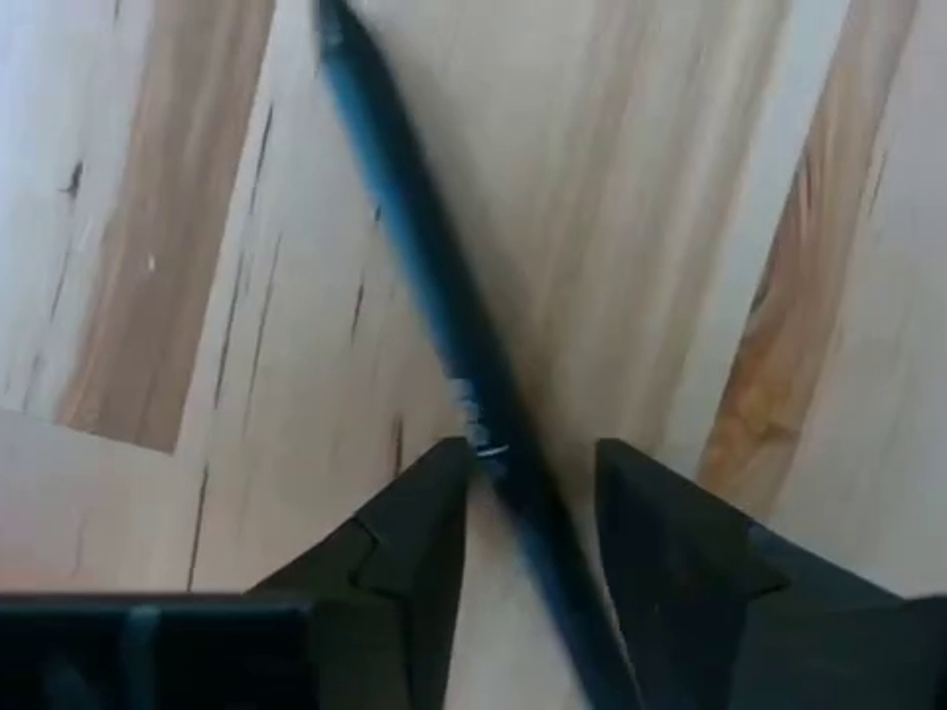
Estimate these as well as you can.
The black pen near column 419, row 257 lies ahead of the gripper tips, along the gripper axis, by 0.007 meters.
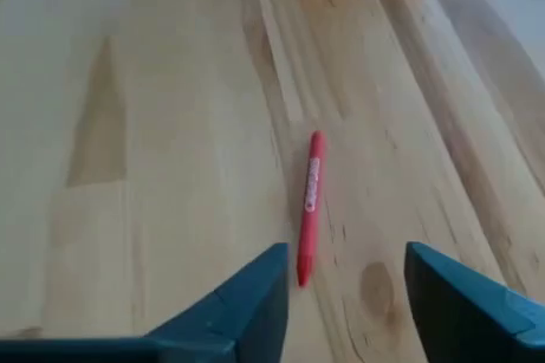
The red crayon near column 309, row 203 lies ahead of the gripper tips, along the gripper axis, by 0.086 meters.
